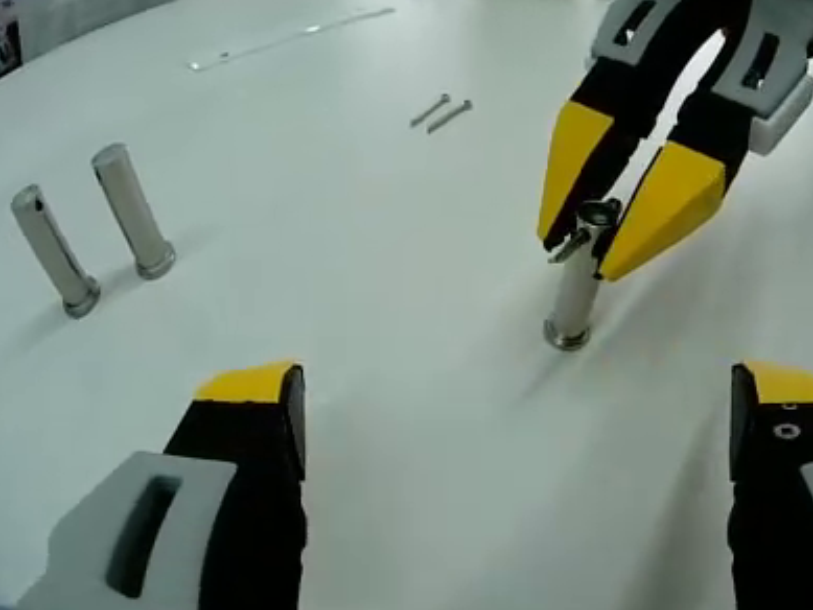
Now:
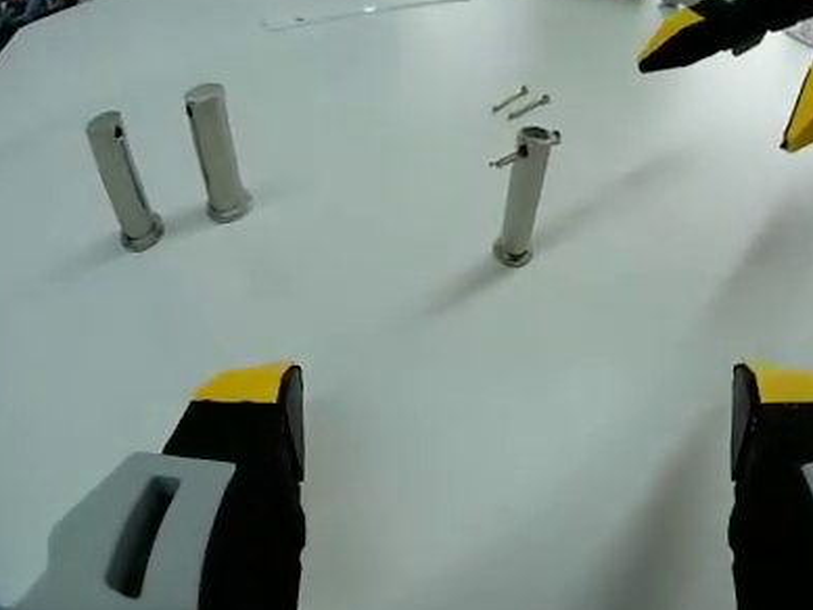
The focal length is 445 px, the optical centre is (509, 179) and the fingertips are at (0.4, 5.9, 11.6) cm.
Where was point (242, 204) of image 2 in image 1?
[166, 257]
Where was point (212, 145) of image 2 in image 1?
[124, 204]
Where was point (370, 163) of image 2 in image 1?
[288, 199]
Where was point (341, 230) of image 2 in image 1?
[260, 273]
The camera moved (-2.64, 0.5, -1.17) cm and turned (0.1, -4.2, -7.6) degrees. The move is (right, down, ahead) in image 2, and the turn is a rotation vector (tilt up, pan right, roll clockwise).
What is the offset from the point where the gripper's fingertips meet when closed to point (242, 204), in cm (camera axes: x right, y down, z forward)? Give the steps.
Match in image 1: (166, 257)
Lens distortion: too large to triangulate
Depth by eye ≈ 19.2 cm
Right of the camera ≈ -13.3 cm
Down from the camera ≈ 1.2 cm
Offset = (right, down, depth) − fingertips = (-13.3, 1.2, 19.2) − (0.4, 5.9, 11.6) = (-13.7, -4.7, 7.6) cm
Between the fingers? no
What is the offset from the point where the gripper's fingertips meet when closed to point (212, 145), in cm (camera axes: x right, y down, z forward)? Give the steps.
Match in image 1: (124, 204)
Lens distortion: too large to triangulate
Depth by eye ≈ 16.6 cm
Right of the camera ≈ -13.3 cm
Down from the camera ≈ -1.5 cm
Offset = (right, down, depth) − fingertips = (-13.3, -1.5, 16.6) − (0.4, 5.9, 11.6) = (-13.7, -7.4, 5.0) cm
Between the fingers? no
